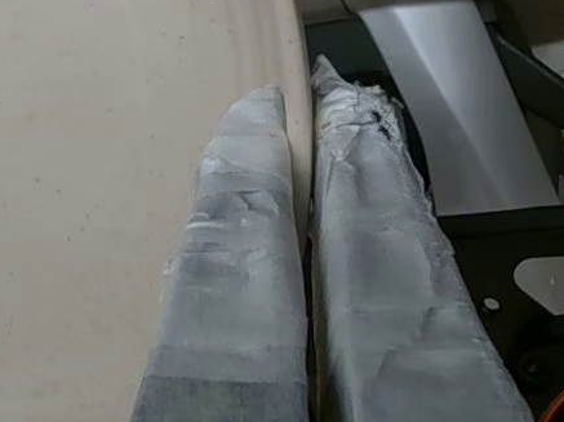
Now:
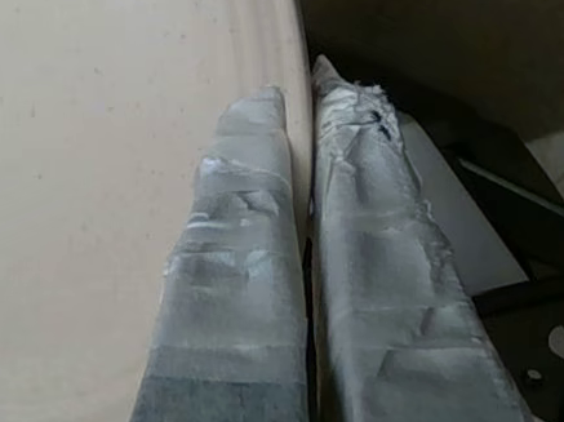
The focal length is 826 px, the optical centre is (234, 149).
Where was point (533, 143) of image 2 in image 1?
[536, 48]
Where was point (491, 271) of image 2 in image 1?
[503, 119]
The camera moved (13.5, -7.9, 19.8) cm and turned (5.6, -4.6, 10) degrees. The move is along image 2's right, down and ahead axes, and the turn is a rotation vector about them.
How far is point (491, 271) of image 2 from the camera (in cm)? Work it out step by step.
In image 1: (503, 119)
Lens distortion: small
With the camera's turn undone = (503, 119) rotated by (-5.6, 4.6, -10) degrees = (575, 146)
Shift in y = 146 − 271 = -125 px
Pixels from centre = 146 − 149 = -3 px
Depth = (focal length × move down − pixels from centre × move ahead) ÷ shift = (826 × (-7.9) − (-3) × 19.8) ÷ (-125) = (-6525.4 − (-59.4)) ÷ (-125) = -6466 ÷ (-125) = 51.7 cm
